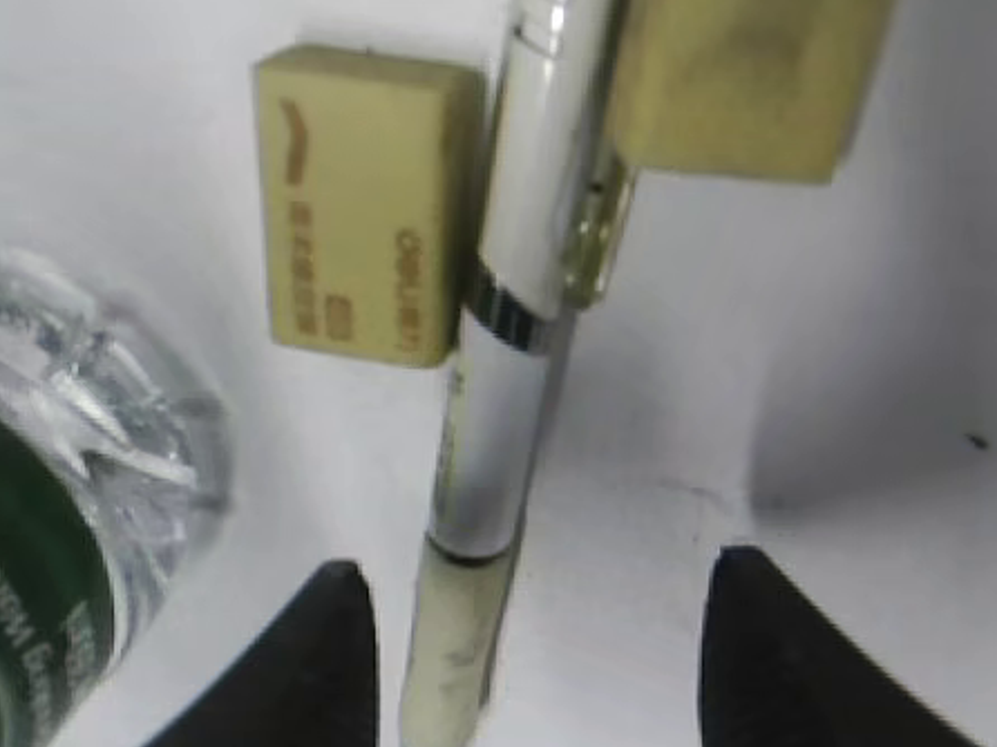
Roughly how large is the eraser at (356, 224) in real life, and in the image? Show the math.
True size ≈ 3.3 cm
Edges: (345, 355), (372, 54)
Size in the image = √((372 - 345)² + (355 - 54)²) = 302 px
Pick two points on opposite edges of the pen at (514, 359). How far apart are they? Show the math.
True size ≈ 1.0 cm
Edges: (459, 351), (548, 365)
Size in the image = √((548 - 459)² + (365 - 351)²) = 90 px
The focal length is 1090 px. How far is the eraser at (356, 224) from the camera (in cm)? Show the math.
Distance = focal length · true size / size in the image = 1090 · 3.3 / 302 = 11.9 cm
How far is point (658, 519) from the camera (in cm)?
14.1
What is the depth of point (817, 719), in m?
0.085
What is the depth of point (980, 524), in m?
0.132
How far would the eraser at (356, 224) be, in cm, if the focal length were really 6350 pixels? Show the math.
Distance = focal length · true size / size in the image = 6350 · 3.3 / 302 = 69.4 cm
